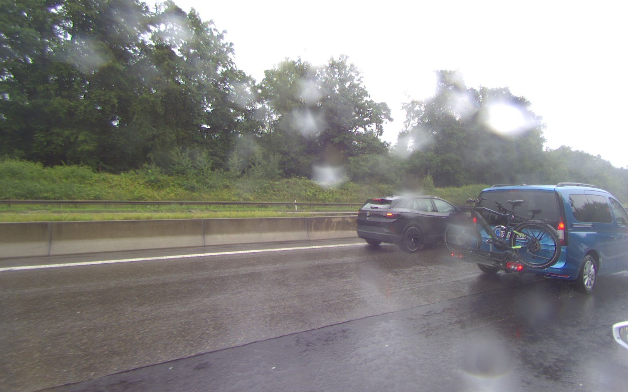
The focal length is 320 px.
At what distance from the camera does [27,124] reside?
3526cm

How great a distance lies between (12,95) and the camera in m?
31.2

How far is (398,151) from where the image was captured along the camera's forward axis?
67457 mm

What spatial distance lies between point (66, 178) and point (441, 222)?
34306 mm

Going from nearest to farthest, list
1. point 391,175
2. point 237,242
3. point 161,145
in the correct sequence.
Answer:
1. point 237,242
2. point 161,145
3. point 391,175

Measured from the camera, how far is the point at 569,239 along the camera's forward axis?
4943 millimetres

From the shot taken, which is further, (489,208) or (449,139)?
(449,139)

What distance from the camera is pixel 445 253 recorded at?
5.63 meters

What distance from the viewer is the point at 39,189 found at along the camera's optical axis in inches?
1083

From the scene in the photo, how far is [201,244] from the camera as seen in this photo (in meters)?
9.25

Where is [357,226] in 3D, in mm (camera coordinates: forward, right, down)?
(9032, 1149, 762)

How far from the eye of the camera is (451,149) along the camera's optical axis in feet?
223

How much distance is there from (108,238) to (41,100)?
34.4 m

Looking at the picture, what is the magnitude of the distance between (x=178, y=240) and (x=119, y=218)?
1.58 metres

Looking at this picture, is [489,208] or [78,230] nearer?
[489,208]

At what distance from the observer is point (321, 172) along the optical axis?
5690 cm

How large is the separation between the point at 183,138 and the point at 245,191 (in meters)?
12.5

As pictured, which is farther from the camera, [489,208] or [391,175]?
[391,175]

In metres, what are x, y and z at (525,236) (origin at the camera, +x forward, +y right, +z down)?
(4.80, 3.11, 0.54)

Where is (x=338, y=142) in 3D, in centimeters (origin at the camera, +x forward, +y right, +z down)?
(5457, 366, -910)

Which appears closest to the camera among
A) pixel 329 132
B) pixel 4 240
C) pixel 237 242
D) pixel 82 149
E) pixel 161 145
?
pixel 4 240

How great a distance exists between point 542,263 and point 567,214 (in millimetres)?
913

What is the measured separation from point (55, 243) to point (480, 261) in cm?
918
